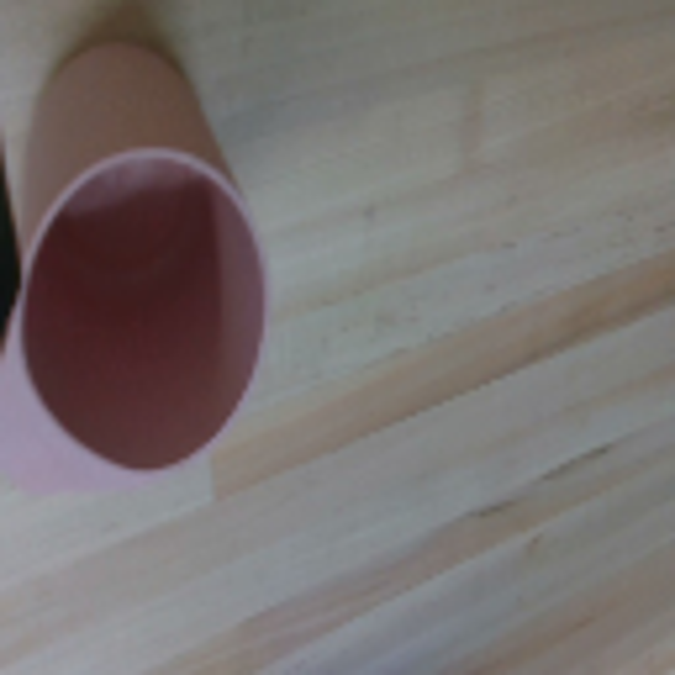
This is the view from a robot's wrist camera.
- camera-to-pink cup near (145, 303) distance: 281mm
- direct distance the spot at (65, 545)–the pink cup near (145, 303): 121mm
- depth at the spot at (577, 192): 370mm
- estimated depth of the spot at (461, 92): 326mm
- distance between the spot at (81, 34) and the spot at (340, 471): 220mm
